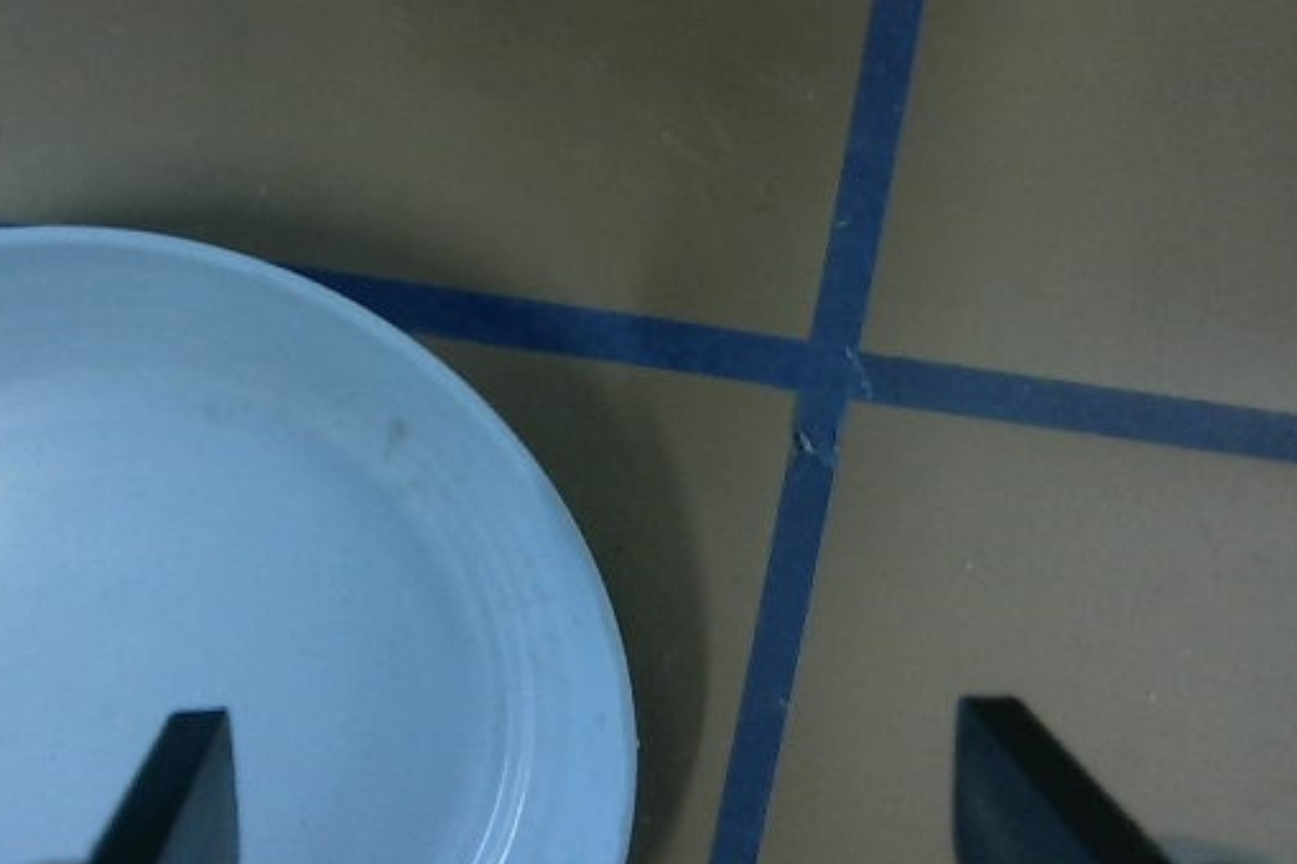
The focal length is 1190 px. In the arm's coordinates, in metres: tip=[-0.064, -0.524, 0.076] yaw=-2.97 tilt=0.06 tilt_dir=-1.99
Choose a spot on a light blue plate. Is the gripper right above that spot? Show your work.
Light blue plate: at (115, 587)
Going straight down, the gripper lands at: (554, 594)
Error right in the image ≈ -0.084 m
Error up in the image ≈ -0.001 m
Image right, in the arm's axes = (cos(yaw), sin(yaw)) = (cos(-2.97), sin(-2.97)) = (-0.985, -0.171)
Image up, in the arm's axes = (-sin(yaw), cos(yaw)) = (0.171, -0.985)
Move = error right · image right + error up · image up = -0.084 · (-0.985, -0.171) + (-0.001) · (0.171, -0.985) = (0.083, 0.015) m
New position = tip + move = (-0.064, -0.524) + (0.083, 0.015) = (0.019, -0.509) m
Length of the move = √(0.083² + 0.015²) = 0.084 m
Lined up (within 0.02 m)? 0.084 ≥ 0.02, so no
